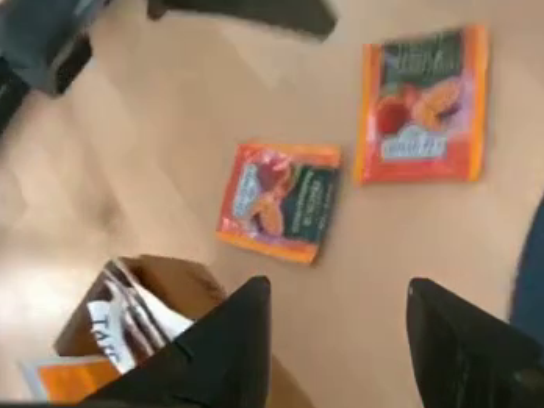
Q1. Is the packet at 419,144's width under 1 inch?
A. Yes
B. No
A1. B.

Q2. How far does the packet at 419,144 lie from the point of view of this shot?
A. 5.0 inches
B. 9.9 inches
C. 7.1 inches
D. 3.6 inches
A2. B.

